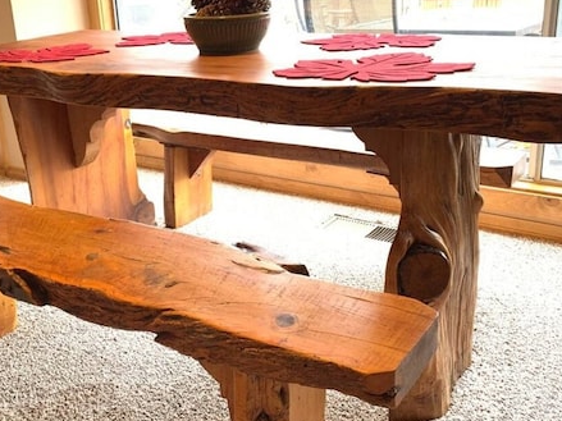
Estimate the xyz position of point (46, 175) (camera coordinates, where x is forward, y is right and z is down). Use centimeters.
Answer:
(206, -77, -11)

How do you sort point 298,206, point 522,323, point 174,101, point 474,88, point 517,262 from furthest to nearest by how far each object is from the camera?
point 298,206
point 517,262
point 522,323
point 174,101
point 474,88

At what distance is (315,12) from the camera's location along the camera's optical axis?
9.06 ft

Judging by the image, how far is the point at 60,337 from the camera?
1862 mm

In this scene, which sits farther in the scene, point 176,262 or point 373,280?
point 373,280

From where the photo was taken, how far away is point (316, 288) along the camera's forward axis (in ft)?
3.68

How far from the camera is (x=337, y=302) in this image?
108 centimetres

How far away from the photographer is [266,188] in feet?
9.96

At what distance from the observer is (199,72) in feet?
4.49

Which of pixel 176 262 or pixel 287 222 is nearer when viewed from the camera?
pixel 176 262

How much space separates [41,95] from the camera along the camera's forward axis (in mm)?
1568

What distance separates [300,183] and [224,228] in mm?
527

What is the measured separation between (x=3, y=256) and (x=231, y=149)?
3.56 feet

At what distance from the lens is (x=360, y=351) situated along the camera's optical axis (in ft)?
3.10

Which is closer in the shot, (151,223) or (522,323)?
(522,323)

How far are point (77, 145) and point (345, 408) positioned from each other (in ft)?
3.98

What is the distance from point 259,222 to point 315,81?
4.78 feet

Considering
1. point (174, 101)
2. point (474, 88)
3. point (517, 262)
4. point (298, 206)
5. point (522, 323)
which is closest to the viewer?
point (474, 88)

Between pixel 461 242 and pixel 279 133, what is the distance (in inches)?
37.1

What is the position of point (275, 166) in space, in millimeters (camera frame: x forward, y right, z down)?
(2986, -25, -202)

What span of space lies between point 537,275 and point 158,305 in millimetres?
1504

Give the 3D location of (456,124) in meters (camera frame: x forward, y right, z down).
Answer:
(1.08, 0.29, -0.14)

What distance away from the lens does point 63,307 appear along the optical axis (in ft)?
3.94
